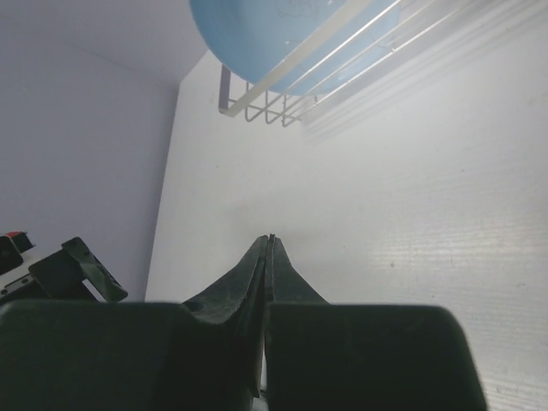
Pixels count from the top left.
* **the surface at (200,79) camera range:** 33 in
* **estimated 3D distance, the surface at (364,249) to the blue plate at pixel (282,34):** 9 in
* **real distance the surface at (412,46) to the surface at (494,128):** 5 in
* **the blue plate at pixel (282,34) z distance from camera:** 14 in
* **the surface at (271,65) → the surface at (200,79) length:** 21 in
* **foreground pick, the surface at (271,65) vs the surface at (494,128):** the surface at (494,128)
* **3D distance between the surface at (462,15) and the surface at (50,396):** 15 in
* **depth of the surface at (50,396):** 1 in
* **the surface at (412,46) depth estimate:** 13 in
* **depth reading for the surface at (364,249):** 13 in
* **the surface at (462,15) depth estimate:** 12 in
